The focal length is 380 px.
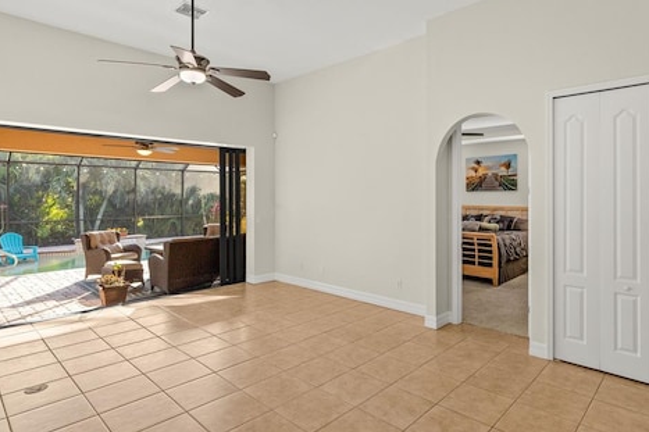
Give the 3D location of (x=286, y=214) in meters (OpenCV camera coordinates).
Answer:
(-0.61, -0.04, 6.67)

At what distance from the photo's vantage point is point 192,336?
4301mm

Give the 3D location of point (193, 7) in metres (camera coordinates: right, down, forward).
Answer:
(-1.33, -2.16, 3.99)

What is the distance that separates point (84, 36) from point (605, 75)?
568 cm

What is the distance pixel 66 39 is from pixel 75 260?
756 cm

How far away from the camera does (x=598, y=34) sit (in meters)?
2.88

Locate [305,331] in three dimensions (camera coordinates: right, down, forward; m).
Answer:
(-0.19, 1.26, 4.30)

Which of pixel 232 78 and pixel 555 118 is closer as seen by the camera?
pixel 555 118

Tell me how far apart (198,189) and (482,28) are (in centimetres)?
1198

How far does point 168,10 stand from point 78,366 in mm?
3558

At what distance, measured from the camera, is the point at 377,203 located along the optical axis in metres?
5.17

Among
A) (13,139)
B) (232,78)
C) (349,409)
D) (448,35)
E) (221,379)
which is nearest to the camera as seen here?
(349,409)

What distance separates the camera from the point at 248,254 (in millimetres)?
6779

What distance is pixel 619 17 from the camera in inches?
109

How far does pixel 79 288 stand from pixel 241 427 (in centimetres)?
624

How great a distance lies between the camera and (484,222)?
751cm

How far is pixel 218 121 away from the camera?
20.0ft

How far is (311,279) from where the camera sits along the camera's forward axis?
20.4ft

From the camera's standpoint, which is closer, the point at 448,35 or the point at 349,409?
the point at 349,409

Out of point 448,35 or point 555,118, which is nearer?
point 555,118

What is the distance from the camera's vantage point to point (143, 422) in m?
2.72

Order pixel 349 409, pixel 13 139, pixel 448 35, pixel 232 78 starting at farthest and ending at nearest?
pixel 13 139 → pixel 232 78 → pixel 448 35 → pixel 349 409

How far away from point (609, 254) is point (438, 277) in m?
1.69
